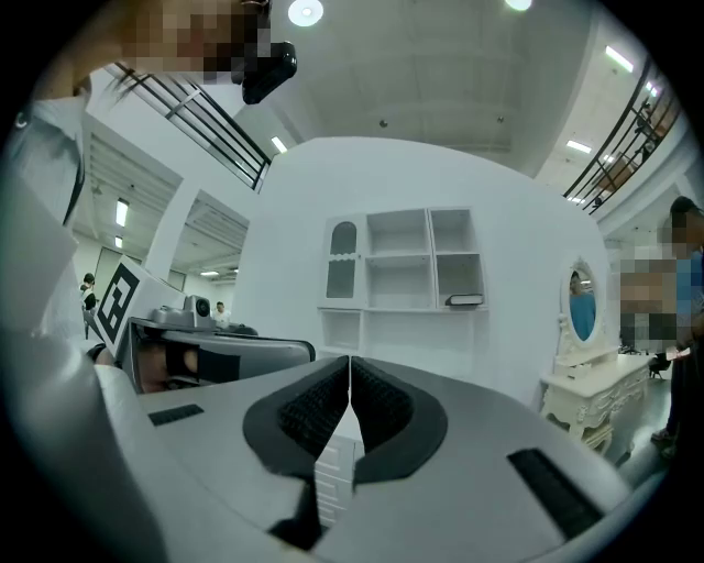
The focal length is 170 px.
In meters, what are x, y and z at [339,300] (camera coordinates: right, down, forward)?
(-0.081, 0.134, 0.991)

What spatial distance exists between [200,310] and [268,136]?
3538 millimetres

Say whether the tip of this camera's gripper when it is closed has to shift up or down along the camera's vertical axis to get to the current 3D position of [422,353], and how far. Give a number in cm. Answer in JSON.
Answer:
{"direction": "down", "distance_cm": 44.3}

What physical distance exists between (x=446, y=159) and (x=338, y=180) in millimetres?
1091

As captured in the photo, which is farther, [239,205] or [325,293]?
[239,205]

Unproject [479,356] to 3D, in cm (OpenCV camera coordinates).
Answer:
(78.7, 49.0, 83.5)

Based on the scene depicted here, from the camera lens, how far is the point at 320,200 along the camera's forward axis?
5.122 ft

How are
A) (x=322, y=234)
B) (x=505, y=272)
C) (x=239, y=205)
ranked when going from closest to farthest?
(x=505, y=272)
(x=322, y=234)
(x=239, y=205)

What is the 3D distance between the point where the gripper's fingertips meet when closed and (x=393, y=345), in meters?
1.079

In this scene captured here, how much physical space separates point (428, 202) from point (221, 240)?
323.4 centimetres

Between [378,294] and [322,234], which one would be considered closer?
[378,294]

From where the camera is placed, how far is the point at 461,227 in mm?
1050

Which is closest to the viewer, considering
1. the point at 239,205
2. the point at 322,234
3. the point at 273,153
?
the point at 322,234

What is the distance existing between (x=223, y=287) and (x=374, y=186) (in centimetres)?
549.8

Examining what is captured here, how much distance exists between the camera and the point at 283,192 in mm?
1819

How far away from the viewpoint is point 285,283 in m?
1.426

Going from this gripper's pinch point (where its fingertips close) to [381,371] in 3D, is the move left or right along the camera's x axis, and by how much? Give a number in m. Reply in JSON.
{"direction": "right", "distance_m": 0.024}

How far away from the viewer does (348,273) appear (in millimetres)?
1021

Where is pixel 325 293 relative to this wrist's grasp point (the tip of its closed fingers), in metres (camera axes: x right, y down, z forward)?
(-0.167, 0.039, 0.925)

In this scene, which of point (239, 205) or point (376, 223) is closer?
point (376, 223)

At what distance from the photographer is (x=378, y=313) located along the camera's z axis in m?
1.145

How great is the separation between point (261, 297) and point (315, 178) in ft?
4.623

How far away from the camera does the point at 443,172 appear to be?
1.242m

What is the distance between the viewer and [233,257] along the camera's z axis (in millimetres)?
3278

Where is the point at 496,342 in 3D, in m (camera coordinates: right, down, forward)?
(0.919, 0.411, 0.829)

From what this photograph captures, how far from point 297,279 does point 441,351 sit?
4.034 feet

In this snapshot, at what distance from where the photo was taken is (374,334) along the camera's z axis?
1121 millimetres
